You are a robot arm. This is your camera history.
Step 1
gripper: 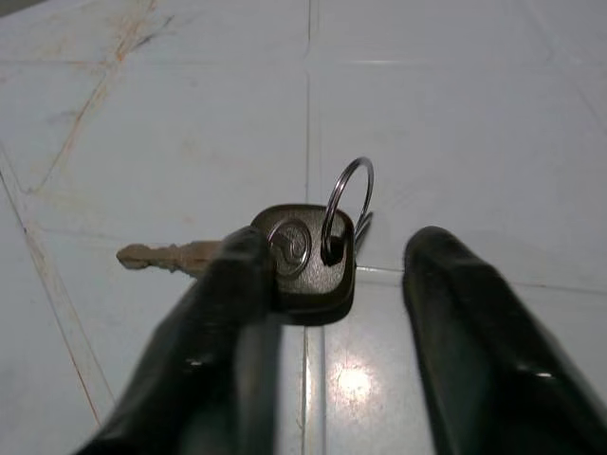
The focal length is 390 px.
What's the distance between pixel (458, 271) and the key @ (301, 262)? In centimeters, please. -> 4.5
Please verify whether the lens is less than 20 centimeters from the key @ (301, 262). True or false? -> True
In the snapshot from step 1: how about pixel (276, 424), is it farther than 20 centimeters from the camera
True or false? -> False
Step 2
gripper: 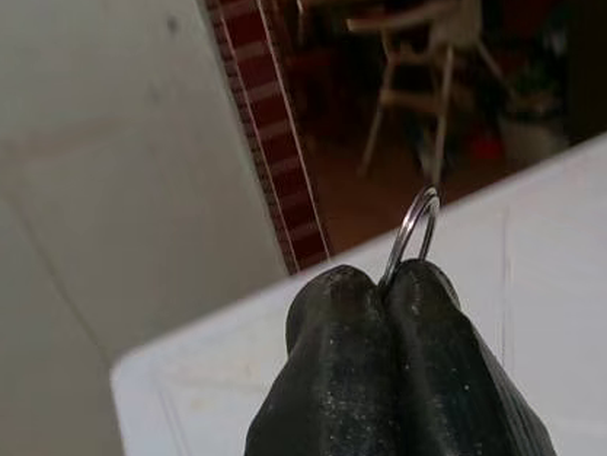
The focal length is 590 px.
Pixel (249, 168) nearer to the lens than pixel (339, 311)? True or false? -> False
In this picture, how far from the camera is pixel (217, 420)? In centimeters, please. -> 34.5
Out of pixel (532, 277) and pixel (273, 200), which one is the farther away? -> pixel (273, 200)
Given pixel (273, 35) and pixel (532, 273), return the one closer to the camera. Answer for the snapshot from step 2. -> pixel (532, 273)
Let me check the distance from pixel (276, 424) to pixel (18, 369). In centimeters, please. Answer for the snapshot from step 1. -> 7.6
